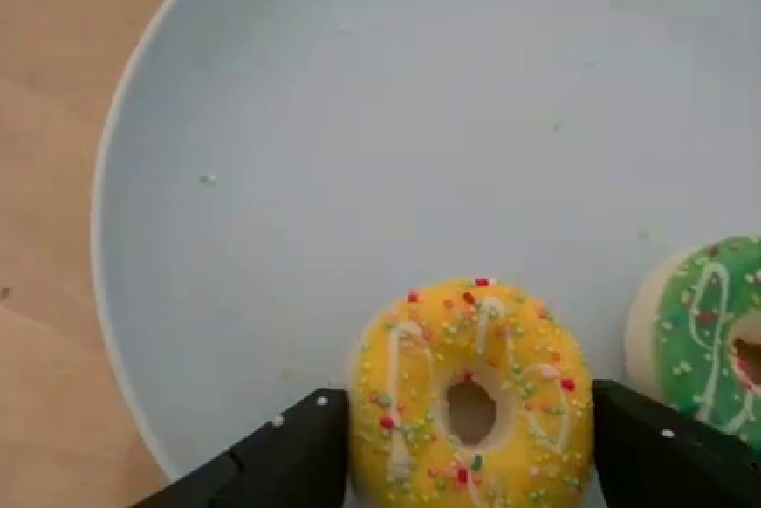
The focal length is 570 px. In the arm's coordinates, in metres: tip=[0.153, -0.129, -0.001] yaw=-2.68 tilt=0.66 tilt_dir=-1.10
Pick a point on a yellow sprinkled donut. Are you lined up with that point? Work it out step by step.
Yellow sprinkled donut: pixel (470, 423)
Going straight down, the gripper lands at: (472, 403)
Error right in the image ~ -0.001 m
Error up in the image ~ -0.004 m
Image right, in the arm's axes = (cos(yaw), sin(yaw)) = (cos(-2.68), sin(-2.68)) = (-0.895, -0.445)
Image up, in the arm's axes = (-sin(yaw), cos(yaw)) = (0.445, -0.895)
Move = error right * image right + error up * image up = -0.001 * (-0.895, -0.445) + (-0.004) * (0.445, -0.895) = (-0.001, 0.004) m
Goal = tip + move = (0.153, -0.129) + (-0.001, 0.004) = (0.152, -0.125) m
Distance to move = sqrt((-0.001)**2 + 0.004**2) = 0.004 m
Lined up (within 0.02 m)? 0.004 < 0.02, so yes
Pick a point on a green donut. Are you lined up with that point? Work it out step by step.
Green donut: pixel (760, 351)
Going straight down, the gripper lands at: (472, 403)
Error right in the image ~ 0.058 m
Error up in the image ~ 0.010 m
Image right, in the arm's axes = (cos(yaw), sin(yaw)) = (cos(-2.68), sin(-2.68)) = (-0.895, -0.445)
Image up, in the arm's axes = (-sin(yaw), cos(yaw)) = (0.445, -0.895)
Move = error right * image right + error up * image up = 0.058 * (-0.895, -0.445) + 0.010 * (0.445, -0.895) = (-0.047, -0.035) m
Goal = tip + move = (0.153, -0.129) + (-0.047, -0.035) = (0.106, -0.164) m
Distance to move = sqrt((-0.047)**2 + (-0.035)**2) = 0.059 m
Lined up (within 0.02 m)? 0.059 >= 0.02, so no
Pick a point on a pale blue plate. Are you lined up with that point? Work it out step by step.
Pale blue plate: pixel (555, 109)
Going straight down, the gripper lands at: (472, 403)
Error right in the image ~ 0.021 m
Error up in the image ~ 0.068 m
Image right, in the arm's axes = (cos(yaw), sin(yaw)) = (cos(-2.68), sin(-2.68)) = (-0.895, -0.445)
Image up, in the arm's axes = (-sin(yaw), cos(yaw)) = (0.445, -0.895)
Move = error right * image right + error up * image up = 0.021 * (-0.895, -0.445) + 0.068 * (0.445, -0.895) = (0.011, -0.070) m
Goal = tip + move = (0.153, -0.129) + (0.011, -0.070) = (0.164, -0.199) m
Distance to move = sqrt(0.011**2 + (-0.070)**2) = 0.071 m
Lined up (within 0.02 m)? 0.071 >= 0.02, so no
